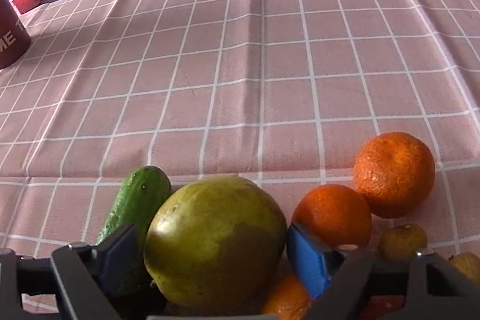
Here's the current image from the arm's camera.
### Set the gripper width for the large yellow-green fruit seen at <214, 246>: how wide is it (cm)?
5.0

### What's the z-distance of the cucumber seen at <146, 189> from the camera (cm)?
16.7

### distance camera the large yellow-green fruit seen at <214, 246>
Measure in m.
0.116

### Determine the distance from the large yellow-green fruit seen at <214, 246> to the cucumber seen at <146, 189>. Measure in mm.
62

